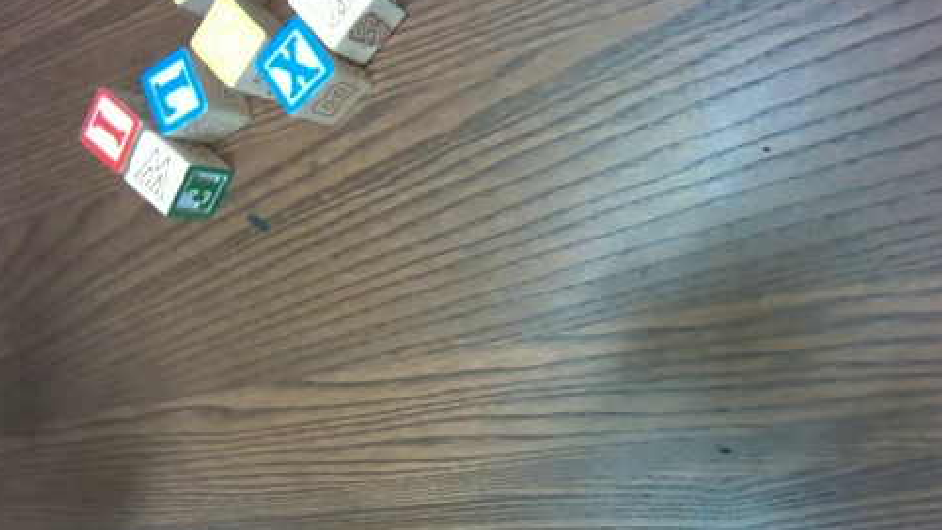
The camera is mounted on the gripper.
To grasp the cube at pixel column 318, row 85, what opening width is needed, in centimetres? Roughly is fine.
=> about 3 cm
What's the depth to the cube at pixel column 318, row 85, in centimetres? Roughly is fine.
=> about 26 cm
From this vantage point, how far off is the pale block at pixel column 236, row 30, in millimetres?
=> about 271 mm
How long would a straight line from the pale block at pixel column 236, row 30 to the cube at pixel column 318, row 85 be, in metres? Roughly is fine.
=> about 0.05 m
